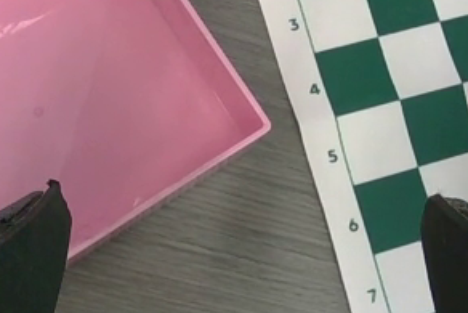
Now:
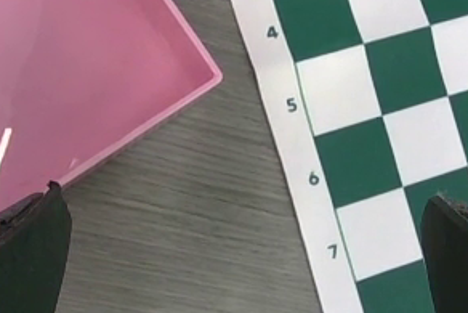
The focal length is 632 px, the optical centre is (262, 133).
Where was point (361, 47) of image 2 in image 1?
[397, 103]
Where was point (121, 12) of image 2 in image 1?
[177, 70]
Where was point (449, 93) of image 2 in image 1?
out of view
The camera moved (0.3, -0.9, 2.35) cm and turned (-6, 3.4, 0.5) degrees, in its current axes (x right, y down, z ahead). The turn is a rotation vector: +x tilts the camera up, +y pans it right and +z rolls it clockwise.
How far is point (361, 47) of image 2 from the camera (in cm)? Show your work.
Match in image 1: (397, 103)
Lens distortion: small
Without the rotation = (397, 103) rotated by (6, -3.4, -0.5) degrees = (359, 36)
Shift in y = 36 − 47 = -11 px
Pixels from centre = 36 − 133 = -97 px
Depth = (focal length × move down − pixels from centre × move ahead) / shift = (632 × (-0.9) − (-97) × 2.35) / (-11) = (-568.8 − (-227.95)) / (-11) = -340.85 / (-11) = 31.0 cm
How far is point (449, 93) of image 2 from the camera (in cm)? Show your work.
Match in image 1: out of view, so can't triangulate
Depth by eye ≈ 32.0 cm
